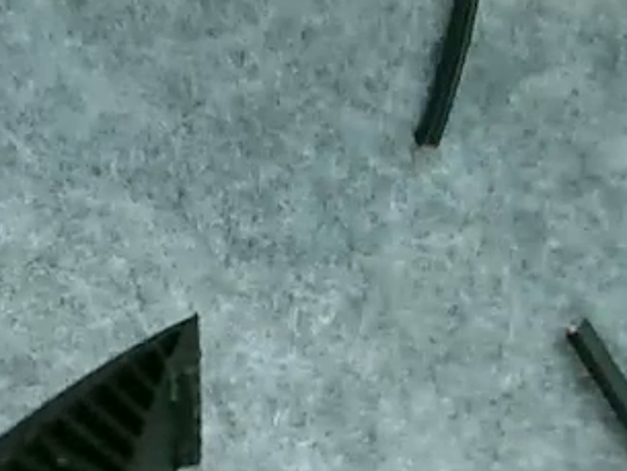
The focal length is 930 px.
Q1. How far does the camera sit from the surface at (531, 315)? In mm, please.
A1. 167 mm.

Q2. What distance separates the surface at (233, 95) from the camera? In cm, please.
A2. 16.6 cm.

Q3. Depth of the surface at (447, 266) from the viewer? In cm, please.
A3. 16.6 cm.

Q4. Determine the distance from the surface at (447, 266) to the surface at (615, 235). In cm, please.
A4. 3.0 cm.

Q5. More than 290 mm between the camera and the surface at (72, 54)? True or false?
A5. False.

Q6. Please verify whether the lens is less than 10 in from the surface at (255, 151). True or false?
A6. True.

